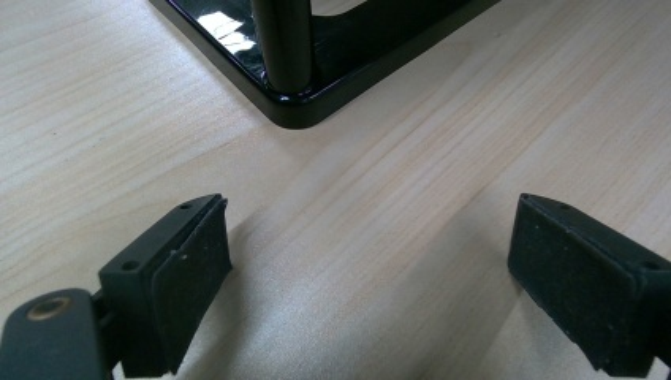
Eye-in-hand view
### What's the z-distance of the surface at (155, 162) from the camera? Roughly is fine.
Roughly 0.12 m.

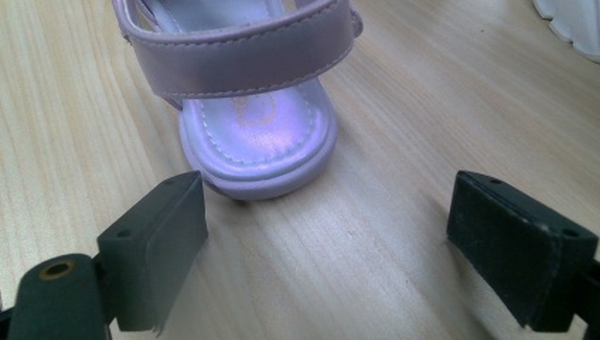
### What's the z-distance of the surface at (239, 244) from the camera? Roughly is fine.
Roughly 0.10 m.

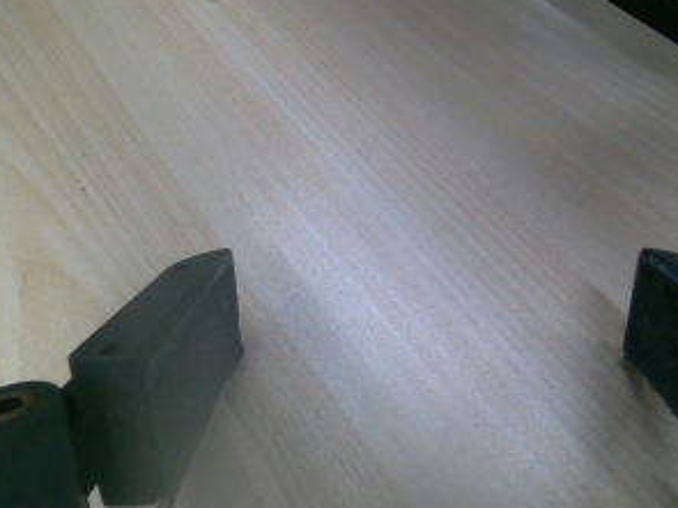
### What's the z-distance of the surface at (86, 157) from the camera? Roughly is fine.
Roughly 0.13 m.

